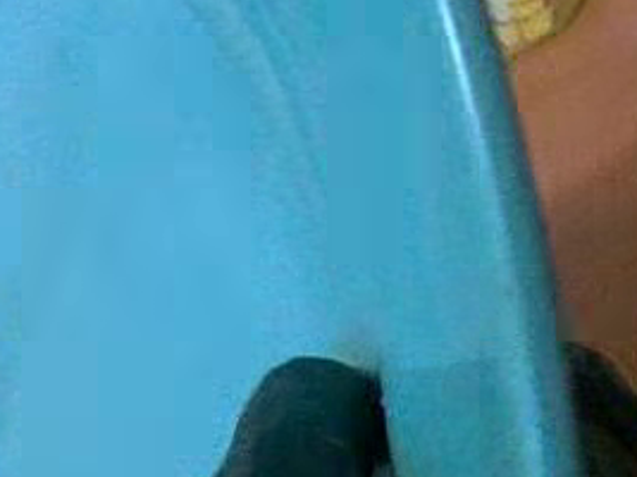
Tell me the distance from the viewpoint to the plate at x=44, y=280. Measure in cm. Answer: 16.0cm.
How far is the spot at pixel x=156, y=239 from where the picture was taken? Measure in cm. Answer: 13.1cm.
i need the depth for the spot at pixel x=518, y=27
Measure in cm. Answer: 43.6cm.
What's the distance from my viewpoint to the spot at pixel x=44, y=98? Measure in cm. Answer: 14.8cm.
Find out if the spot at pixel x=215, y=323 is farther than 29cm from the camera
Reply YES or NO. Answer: NO.
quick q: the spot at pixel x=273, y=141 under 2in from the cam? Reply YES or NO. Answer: NO.
